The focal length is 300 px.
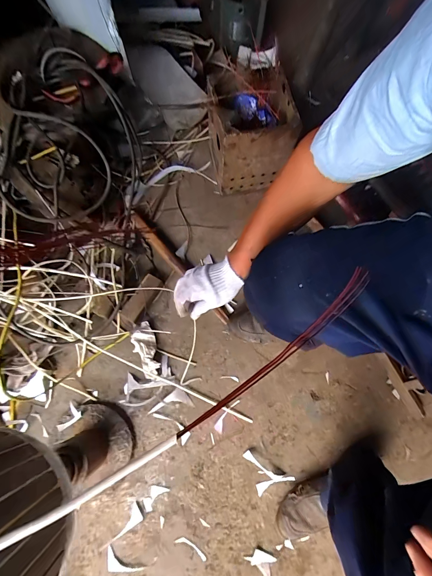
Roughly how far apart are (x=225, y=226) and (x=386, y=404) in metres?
0.631

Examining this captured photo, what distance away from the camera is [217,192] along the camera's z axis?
2.930 feet

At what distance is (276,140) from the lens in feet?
2.231

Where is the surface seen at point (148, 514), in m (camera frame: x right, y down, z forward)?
(-0.154, 0.523, 0.686)

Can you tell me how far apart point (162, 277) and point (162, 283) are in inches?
1.07

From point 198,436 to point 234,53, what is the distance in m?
1.058

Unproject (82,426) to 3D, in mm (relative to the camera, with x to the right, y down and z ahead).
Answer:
(-325, 336, 722)

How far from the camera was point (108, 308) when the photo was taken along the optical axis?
76.9 centimetres

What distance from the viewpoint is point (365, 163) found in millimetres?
327

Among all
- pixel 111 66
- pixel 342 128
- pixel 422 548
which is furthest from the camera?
pixel 111 66

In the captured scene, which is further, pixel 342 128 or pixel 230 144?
pixel 230 144

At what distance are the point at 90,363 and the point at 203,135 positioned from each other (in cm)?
72.6

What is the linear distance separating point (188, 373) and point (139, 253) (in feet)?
1.149

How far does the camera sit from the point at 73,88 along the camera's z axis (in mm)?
692

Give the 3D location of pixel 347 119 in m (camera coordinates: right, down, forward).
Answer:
(0.143, -0.183, 0.324)

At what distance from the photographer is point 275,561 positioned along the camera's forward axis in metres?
0.665

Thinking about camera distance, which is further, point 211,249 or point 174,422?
point 211,249

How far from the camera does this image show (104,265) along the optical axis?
0.823 metres

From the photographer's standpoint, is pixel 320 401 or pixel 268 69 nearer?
pixel 268 69

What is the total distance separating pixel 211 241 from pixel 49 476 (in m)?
0.632

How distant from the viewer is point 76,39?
2.333 ft

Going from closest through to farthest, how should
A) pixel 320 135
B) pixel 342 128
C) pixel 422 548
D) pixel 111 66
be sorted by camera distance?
1. pixel 422 548
2. pixel 342 128
3. pixel 320 135
4. pixel 111 66

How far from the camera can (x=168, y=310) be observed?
2.612 feet
